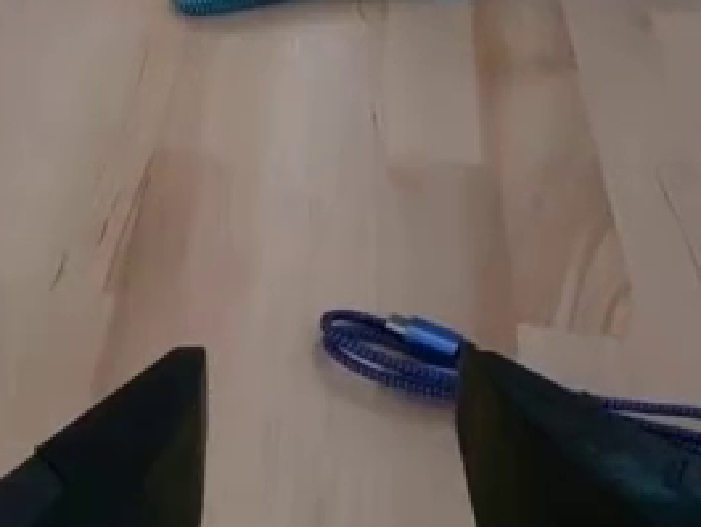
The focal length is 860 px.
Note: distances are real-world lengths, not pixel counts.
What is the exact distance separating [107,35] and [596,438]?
1.136 ft

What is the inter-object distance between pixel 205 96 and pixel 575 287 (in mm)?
170

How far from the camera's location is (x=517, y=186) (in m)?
0.364

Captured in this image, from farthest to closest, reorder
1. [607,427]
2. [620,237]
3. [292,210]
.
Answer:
[620,237], [292,210], [607,427]

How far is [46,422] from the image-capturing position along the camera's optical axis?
10.02 inches

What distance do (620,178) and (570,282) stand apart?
0.071 meters

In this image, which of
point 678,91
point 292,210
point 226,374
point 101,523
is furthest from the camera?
point 678,91

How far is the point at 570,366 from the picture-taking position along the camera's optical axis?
0.308 m

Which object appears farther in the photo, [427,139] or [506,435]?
[427,139]

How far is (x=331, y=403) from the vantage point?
0.279 meters

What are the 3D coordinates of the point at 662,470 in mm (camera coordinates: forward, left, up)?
(76, -26, -17)

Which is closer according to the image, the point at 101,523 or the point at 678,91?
the point at 101,523

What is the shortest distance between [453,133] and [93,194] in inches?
6.18

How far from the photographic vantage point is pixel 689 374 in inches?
12.49

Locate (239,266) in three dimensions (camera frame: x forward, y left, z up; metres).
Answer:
(0.308, 0.041, -0.001)

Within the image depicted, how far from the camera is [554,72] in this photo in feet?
1.381

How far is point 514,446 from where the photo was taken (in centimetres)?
9.0

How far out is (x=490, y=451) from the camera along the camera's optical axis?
0.312ft

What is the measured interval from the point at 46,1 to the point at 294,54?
0.391 ft

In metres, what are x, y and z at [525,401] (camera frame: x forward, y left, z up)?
(0.090, -0.018, -0.014)

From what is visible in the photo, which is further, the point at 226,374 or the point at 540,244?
the point at 540,244

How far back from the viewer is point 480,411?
0.099m

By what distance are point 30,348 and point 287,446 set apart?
89 mm
